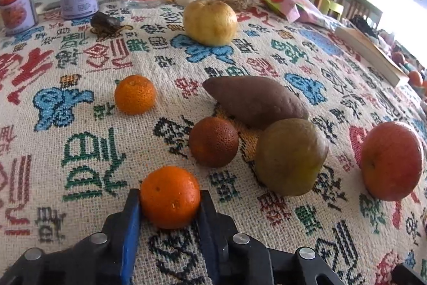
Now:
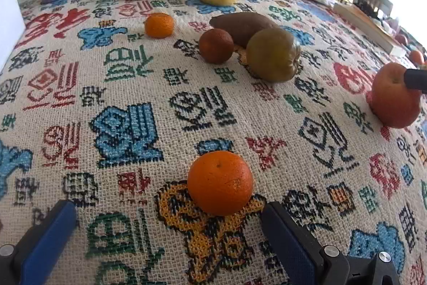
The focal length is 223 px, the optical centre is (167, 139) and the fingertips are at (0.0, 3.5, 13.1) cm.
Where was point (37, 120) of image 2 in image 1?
out of view
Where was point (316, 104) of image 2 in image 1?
[331, 211]
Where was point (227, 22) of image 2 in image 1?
[229, 93]
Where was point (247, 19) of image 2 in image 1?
[257, 92]
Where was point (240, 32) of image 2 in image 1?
[246, 110]
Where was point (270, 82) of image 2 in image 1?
[281, 194]
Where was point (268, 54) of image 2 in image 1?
[288, 172]
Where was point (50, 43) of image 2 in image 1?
[2, 110]
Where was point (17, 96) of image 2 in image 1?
out of view
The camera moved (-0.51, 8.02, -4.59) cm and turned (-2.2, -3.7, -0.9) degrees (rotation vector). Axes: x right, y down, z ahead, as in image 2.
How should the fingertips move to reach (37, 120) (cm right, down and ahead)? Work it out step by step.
Match in image 1: out of view, so can't triangulate
Estimated depth ≈ 15.0 cm
Right of the camera ≈ -10.0 cm
Down from the camera ≈ -1.4 cm
From the fingertips = (right, down, depth) - fingertips = (-10.0, -1.4, 15.0) - (0.0, 3.5, 13.1) = (-10.0, -4.9, 1.9) cm
Between the fingers? no
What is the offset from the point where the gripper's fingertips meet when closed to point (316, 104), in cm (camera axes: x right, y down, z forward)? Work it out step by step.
Match in image 1: (331, 211)
Lens distortion: too large to triangulate
Estimated depth ≈ 16.2 cm
Right of the camera ≈ 13.1 cm
Down from the camera ≈ -3.1 cm
From the fingertips = (right, down, depth) - fingertips = (13.1, -3.1, 16.2) - (0.0, 3.5, 13.1) = (13.1, -6.6, 3.1) cm
Between the fingers? no
